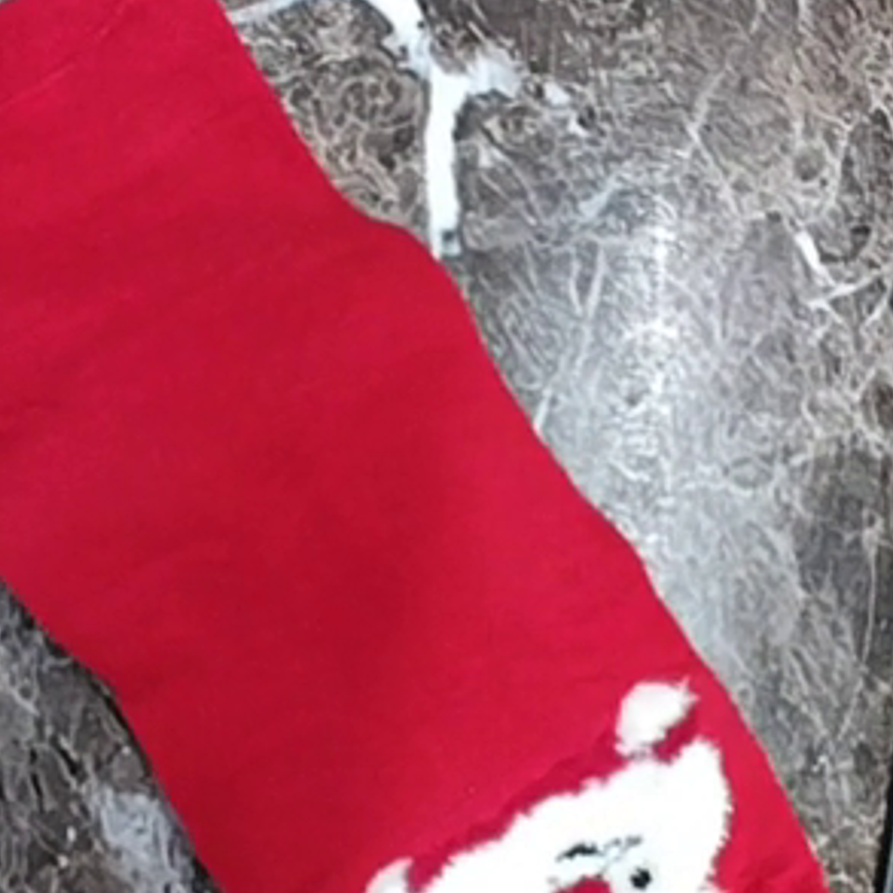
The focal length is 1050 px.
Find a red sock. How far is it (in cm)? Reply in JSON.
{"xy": [233, 437], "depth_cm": 14.9}
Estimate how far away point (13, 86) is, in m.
0.16
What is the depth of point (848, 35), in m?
0.20
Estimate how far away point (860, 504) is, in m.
0.18
